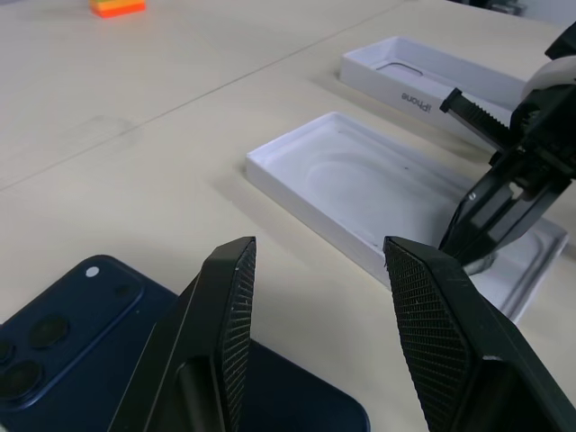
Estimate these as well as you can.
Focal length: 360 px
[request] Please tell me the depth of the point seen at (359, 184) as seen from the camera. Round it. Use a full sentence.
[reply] The distance from the camera to the point seen at (359, 184) is 24cm.
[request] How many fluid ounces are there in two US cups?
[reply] Two US cups equal 16 US fluid ounces.
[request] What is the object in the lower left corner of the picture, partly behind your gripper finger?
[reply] A dark blue phone
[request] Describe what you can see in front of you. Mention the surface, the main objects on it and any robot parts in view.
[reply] A pale tabletop holds a dark blue phone lying face down and two open white box parts, one of them marked 'iPhone'. Two black ridged gripper fingers reach in from the bottom edge, and another black gripper reaches in from the right over the nearer box part. A small orange and yellow object sits near the top left.
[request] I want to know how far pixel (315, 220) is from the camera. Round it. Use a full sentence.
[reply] Along the camera's viewing axis, pixel (315, 220) is 21cm out.
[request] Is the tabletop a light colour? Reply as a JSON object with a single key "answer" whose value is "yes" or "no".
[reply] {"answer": "yes"}
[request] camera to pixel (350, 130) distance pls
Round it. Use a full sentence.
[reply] Seen from the camera, pixel (350, 130) lies at a depth of 29cm.
